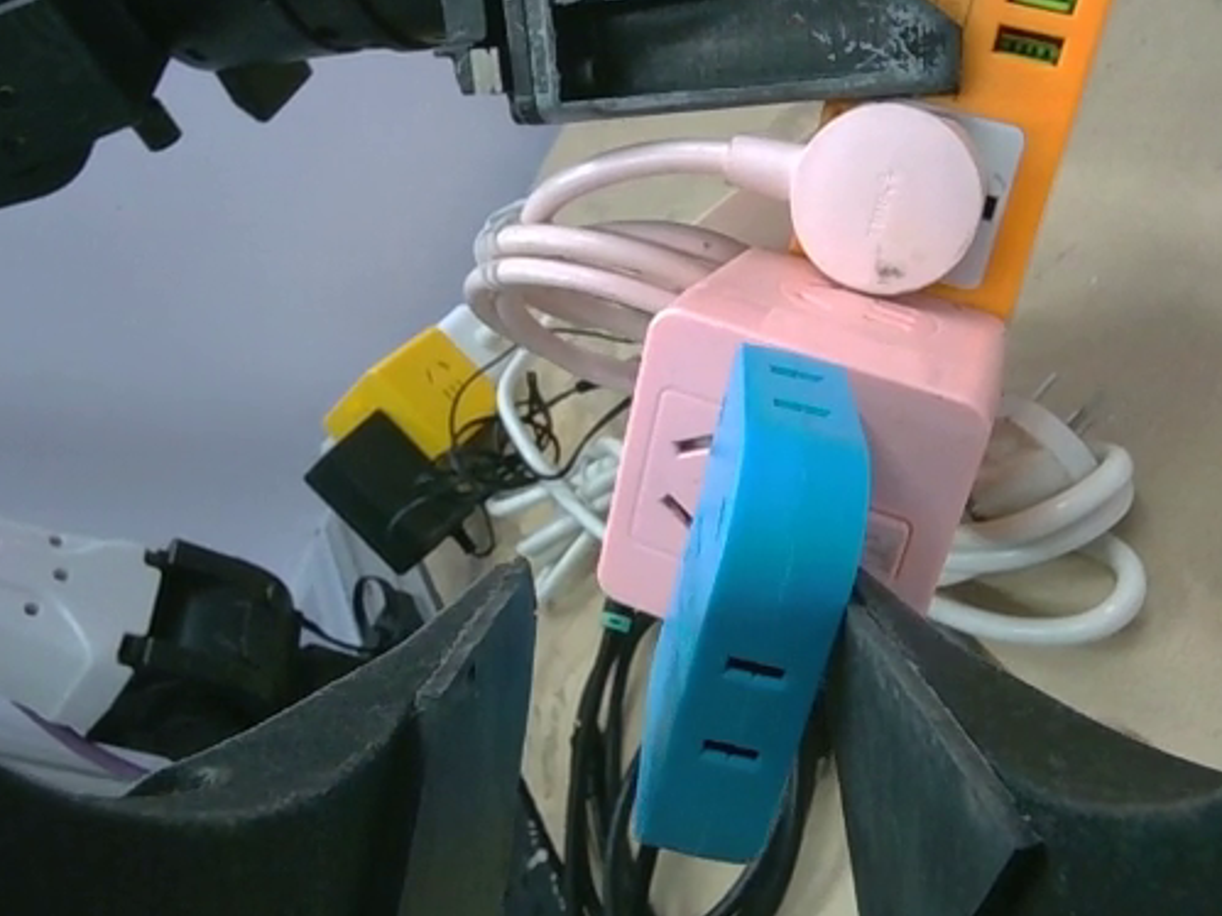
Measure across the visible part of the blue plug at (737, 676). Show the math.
Real size ~ 7.0 cm
Edges: (690, 853), (823, 364)
Size in the image = sqrt((823 - 690)**2 + (853 - 364)**2) = 507 px
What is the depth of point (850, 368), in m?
0.164
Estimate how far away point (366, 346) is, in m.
0.745
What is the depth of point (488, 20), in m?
0.214
